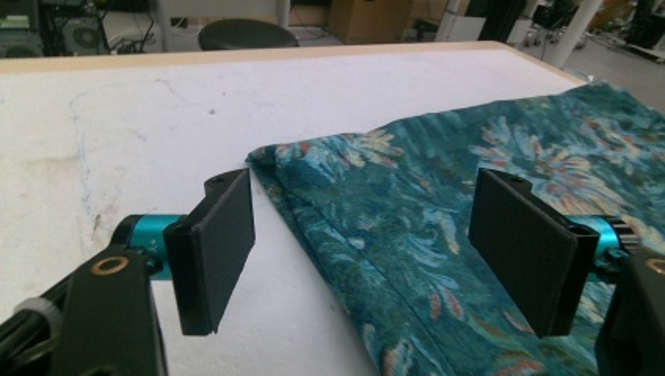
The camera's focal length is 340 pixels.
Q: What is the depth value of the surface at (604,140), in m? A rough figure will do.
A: Estimated at 0.35m.
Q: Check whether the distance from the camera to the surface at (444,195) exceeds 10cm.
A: Yes
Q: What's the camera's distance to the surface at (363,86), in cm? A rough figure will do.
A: The surface at (363,86) sits about 36cm away.
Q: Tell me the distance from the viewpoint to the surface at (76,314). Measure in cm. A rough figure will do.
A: The surface at (76,314) sits about 5cm away.
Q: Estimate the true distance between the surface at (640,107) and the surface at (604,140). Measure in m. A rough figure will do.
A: roughly 0.10m
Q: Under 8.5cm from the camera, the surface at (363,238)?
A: No
